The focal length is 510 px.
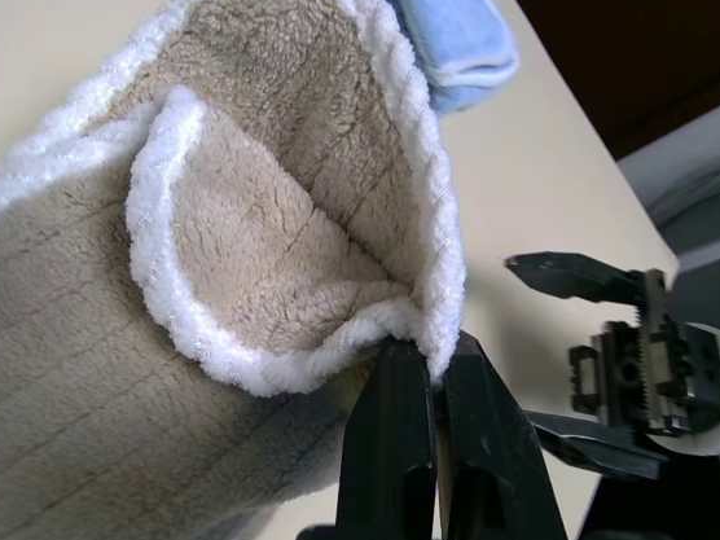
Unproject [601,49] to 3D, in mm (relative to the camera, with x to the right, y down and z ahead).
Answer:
(778, -710, 1610)

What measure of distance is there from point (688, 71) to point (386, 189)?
174.8 cm

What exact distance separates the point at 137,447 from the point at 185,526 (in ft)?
0.075

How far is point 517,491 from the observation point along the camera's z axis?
0.068 meters

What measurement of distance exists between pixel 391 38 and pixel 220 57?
0.047m

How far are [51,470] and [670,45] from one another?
183.2cm

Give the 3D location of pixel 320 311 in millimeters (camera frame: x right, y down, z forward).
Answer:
(-10, 10, 124)

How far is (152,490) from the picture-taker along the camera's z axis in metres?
0.115

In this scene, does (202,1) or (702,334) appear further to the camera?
(702,334)

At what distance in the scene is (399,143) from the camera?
11.8cm

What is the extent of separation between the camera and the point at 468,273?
0.326 meters

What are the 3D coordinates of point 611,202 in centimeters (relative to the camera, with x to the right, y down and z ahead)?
(26.2, -7.0, 51.9)

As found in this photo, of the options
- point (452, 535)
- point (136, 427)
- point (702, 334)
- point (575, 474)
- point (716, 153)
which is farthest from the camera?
point (716, 153)

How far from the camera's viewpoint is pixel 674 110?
1.521 m

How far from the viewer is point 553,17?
168.1cm

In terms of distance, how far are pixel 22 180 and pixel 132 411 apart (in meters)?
0.063

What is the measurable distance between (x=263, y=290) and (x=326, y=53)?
0.199 ft

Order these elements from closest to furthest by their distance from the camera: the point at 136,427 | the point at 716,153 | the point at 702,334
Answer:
the point at 136,427 → the point at 702,334 → the point at 716,153

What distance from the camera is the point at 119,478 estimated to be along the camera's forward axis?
0.374ft

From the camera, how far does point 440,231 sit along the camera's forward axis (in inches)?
4.18

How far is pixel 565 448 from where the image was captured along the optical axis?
20.8 centimetres

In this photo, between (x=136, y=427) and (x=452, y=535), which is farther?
(x=136, y=427)

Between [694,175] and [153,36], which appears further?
[694,175]
